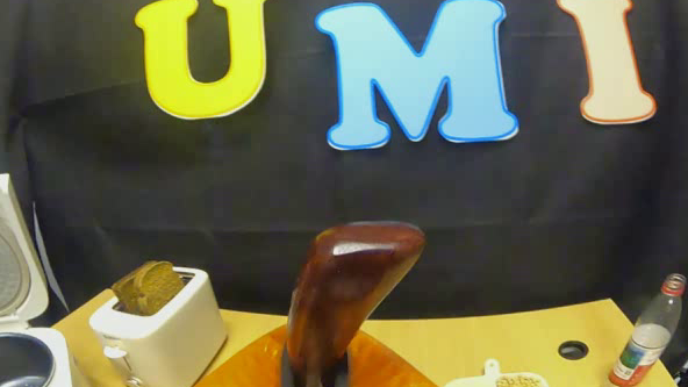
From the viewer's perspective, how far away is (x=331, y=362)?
10.3cm

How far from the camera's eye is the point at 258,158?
0.71 metres

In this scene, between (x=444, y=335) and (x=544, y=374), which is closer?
(x=544, y=374)

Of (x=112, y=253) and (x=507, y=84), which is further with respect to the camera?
(x=112, y=253)

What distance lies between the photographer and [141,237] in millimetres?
786

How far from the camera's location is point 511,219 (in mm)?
642

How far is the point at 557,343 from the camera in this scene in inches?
19.84

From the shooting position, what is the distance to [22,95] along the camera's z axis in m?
0.67

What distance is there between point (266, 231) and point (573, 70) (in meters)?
0.70

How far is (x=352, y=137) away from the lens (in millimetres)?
670

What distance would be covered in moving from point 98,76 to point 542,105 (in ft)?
3.08

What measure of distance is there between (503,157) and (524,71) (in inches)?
7.18

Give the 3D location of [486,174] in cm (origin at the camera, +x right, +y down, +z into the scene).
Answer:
(25.7, -3.4, 63.7)

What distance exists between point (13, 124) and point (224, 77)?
638mm

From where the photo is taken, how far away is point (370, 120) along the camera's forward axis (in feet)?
2.16

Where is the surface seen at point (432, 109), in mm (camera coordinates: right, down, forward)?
(160, -165, 632)

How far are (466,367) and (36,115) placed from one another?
112.7 centimetres

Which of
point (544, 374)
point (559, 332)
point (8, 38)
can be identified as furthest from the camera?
point (8, 38)

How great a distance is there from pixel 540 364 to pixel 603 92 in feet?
1.80

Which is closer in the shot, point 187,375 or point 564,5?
point 187,375

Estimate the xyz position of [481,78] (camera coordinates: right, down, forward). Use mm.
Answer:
(250, -226, 603)

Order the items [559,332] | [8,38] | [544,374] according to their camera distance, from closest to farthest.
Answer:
[544,374] → [559,332] → [8,38]

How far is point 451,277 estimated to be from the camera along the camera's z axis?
27.05 inches
